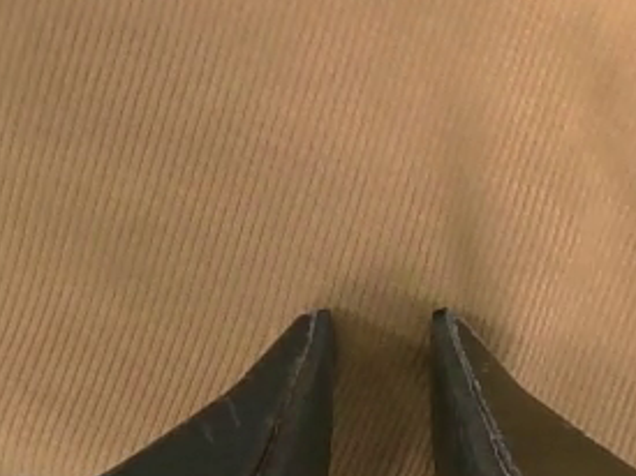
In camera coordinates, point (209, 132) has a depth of 14.2 cm.
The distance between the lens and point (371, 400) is 15.1 cm.
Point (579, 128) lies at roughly 13.5 cm from the camera.
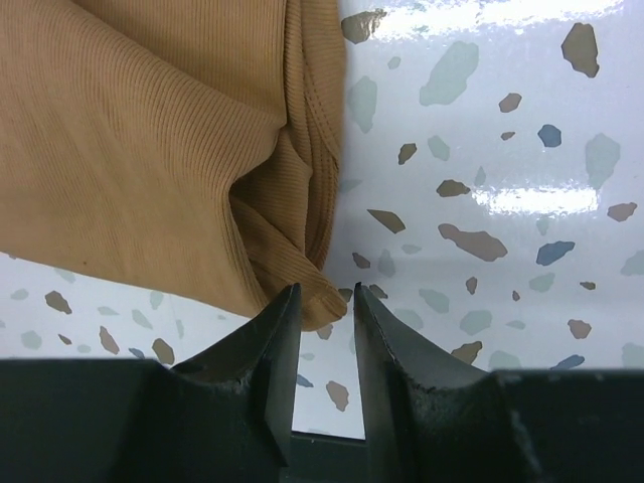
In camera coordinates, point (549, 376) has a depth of 3.3 cm.
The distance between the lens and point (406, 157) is 17.1 cm.
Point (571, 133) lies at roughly 15.3 cm from the camera.
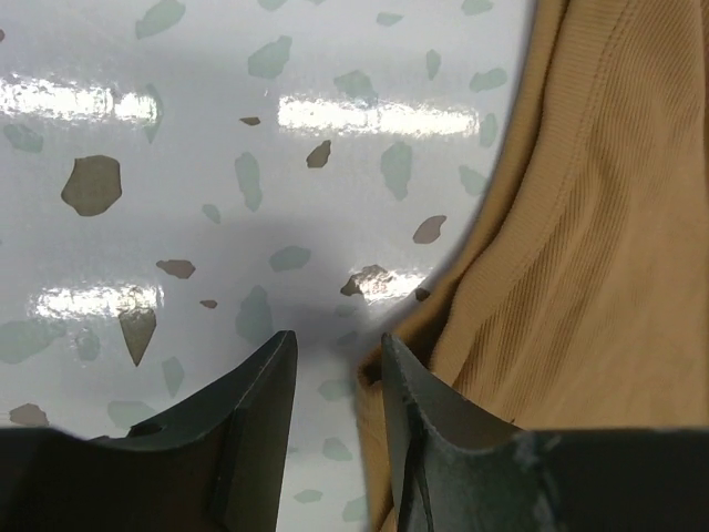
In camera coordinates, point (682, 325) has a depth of 20.6 cm.
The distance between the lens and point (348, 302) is 15.8 cm.
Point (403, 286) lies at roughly 16.2 cm from the camera.
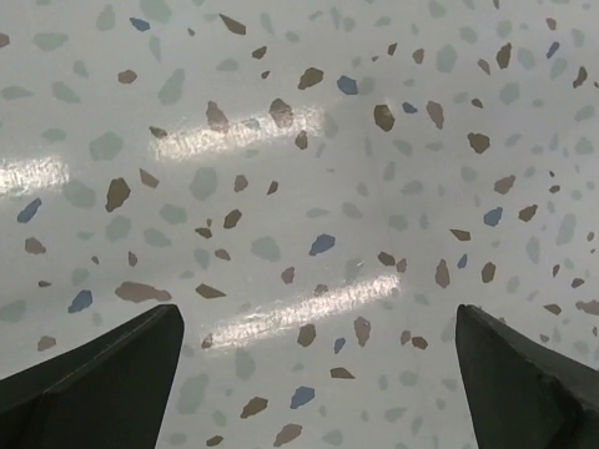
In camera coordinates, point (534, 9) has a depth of 35.8 cm.
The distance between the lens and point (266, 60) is 31.1 cm.
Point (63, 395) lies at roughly 8.8 cm from the camera.
